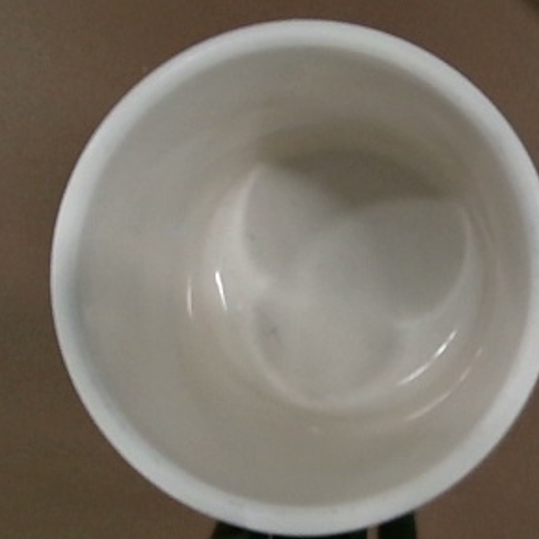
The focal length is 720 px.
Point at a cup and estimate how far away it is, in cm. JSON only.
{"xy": [303, 261], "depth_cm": 20.7}
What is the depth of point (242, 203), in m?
0.207
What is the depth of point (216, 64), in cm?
14.0
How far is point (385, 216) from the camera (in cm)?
20.4
